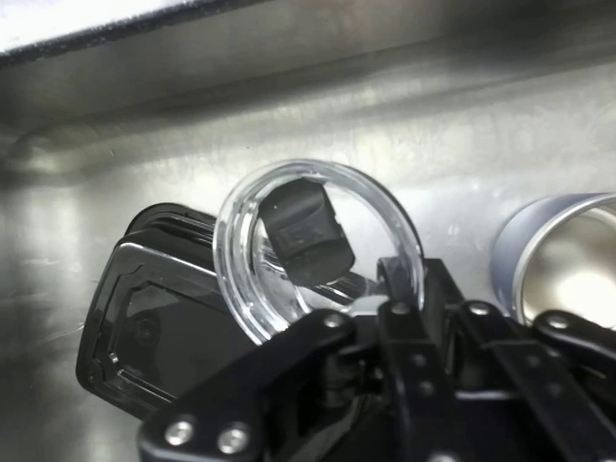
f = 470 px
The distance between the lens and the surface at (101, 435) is 36.5 cm.
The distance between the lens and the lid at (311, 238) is 19.0 cm.
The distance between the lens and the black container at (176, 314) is 29.2 cm.
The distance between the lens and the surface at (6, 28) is 19.4 cm.
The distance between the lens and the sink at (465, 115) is 28.8 cm.
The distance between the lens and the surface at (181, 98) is 33.6 cm.
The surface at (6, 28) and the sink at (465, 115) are 23.7 cm apart.
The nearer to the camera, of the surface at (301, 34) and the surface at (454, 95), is the surface at (301, 34).
